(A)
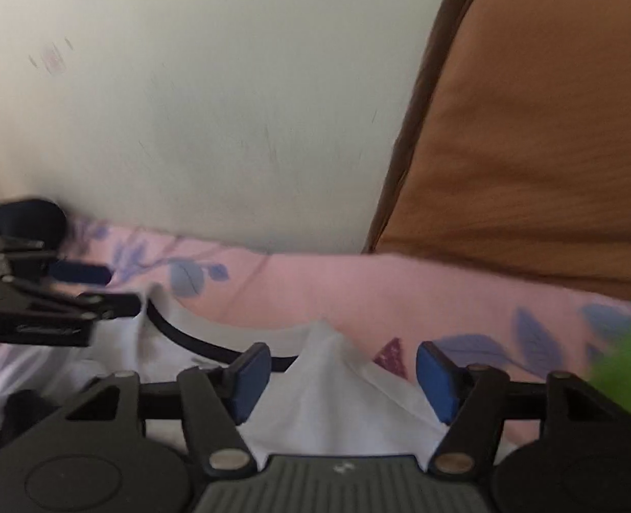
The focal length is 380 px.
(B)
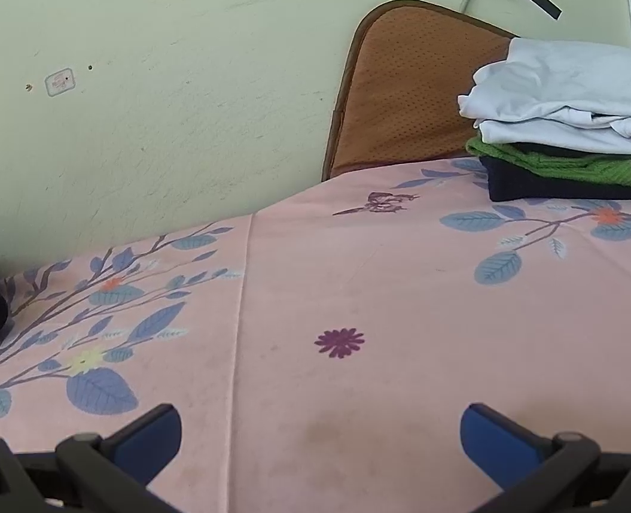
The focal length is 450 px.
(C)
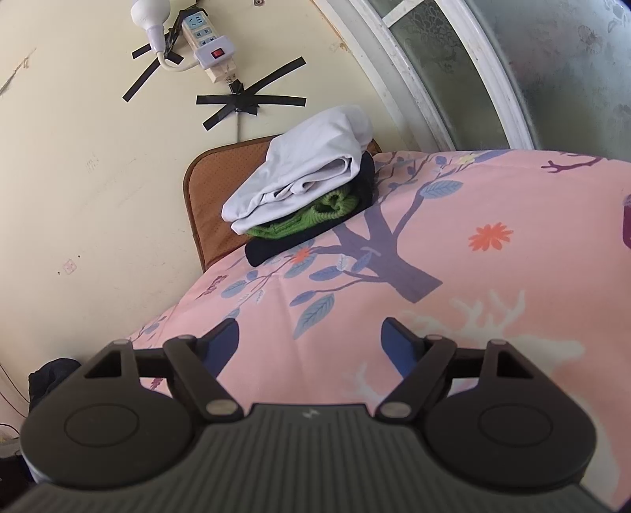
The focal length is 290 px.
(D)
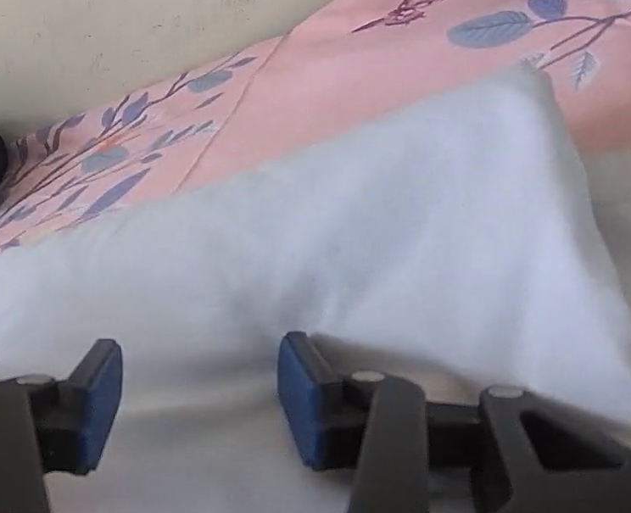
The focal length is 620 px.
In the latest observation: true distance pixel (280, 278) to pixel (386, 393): 7.3 cm
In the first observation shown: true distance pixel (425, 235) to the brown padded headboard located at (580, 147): 10.3 cm
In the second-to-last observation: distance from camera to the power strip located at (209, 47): 39.8 cm
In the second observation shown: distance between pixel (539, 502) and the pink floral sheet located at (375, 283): 22.4 cm
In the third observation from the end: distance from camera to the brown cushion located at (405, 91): 46.5 cm
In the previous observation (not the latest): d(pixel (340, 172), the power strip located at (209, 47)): 34.9 cm
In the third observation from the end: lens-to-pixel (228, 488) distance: 16.3 cm
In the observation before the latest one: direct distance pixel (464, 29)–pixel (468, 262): 32.2 cm
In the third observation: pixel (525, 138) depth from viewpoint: 29.7 cm
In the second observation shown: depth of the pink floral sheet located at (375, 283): 28.5 cm
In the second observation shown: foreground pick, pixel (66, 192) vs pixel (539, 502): pixel (539, 502)
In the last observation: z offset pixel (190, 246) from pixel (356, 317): 2.9 cm
